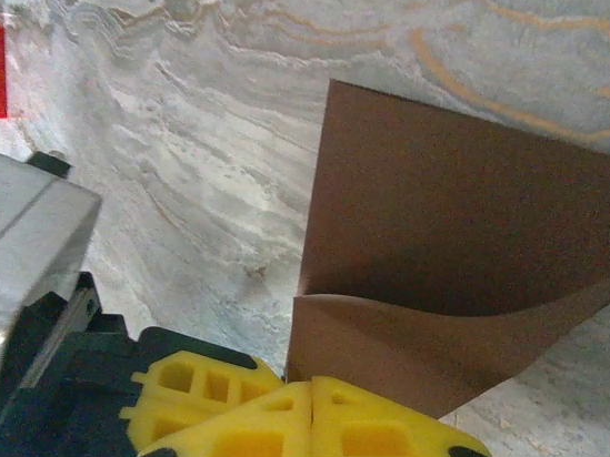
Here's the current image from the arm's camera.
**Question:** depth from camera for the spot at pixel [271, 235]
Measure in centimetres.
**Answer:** ~14.3 cm

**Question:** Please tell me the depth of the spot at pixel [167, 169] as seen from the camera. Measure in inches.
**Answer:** ~7.0 in

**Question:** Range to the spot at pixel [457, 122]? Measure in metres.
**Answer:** ~0.092 m

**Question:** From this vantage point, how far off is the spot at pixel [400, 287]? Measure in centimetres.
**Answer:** ~11.0 cm

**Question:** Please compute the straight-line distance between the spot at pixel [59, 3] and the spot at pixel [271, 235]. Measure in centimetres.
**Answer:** ~17.8 cm

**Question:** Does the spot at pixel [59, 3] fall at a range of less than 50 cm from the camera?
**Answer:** Yes

